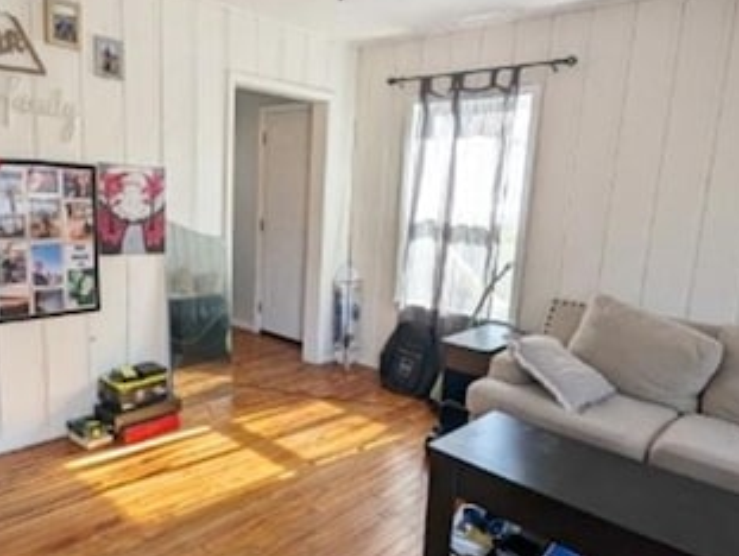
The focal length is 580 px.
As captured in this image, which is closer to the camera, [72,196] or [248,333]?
[72,196]

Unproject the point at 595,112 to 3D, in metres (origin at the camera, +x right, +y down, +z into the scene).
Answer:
(1.25, -0.92, 3.34)

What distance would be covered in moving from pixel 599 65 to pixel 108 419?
11.0 feet

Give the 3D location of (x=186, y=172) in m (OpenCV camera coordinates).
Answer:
(-1.13, -0.64, 3.43)

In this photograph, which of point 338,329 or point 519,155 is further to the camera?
point 338,329

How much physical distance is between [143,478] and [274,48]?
2784mm

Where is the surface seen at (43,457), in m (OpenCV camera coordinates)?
(-1.66, 0.91, 2.80)

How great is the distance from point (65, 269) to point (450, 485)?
222 cm

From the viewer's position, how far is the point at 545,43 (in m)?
3.50

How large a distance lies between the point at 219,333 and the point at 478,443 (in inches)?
81.9

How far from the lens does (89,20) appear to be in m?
2.87

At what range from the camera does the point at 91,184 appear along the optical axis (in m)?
2.97

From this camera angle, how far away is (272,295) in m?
5.26

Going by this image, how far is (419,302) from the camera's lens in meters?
4.14

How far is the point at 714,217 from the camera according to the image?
3011 millimetres

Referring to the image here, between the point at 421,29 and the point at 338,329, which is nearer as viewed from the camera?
the point at 421,29

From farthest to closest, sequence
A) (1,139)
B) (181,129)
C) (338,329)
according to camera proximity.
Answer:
(338,329), (181,129), (1,139)

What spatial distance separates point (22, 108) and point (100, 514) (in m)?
1.93

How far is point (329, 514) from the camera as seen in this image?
2.49 metres

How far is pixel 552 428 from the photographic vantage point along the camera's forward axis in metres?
2.58

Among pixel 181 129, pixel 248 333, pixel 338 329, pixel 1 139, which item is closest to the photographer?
pixel 1 139

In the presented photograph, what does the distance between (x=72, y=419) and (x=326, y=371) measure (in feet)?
6.25

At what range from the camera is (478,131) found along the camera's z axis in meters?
3.74
